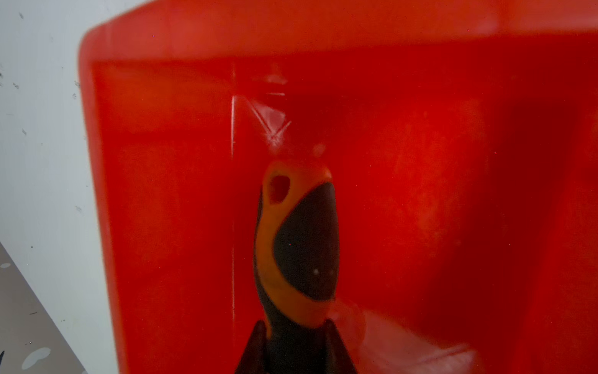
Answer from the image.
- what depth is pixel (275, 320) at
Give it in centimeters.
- 7.1cm
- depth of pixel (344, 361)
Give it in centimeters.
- 6.6cm
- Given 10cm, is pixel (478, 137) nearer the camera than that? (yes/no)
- yes
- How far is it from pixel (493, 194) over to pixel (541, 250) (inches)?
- 0.8in
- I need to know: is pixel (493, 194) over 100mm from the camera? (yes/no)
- no
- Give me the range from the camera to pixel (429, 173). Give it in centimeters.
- 8.8cm
